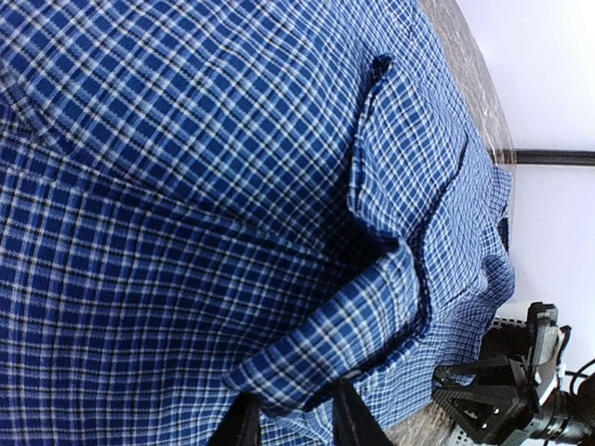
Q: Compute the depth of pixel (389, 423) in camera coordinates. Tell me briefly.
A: Somewhere near 19.7cm.
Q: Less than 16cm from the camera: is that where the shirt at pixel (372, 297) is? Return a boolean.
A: true
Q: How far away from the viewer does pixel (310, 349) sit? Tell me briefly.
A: Estimated at 9.6cm.
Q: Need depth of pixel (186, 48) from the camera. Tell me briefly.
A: It's roughly 7.4cm from the lens.
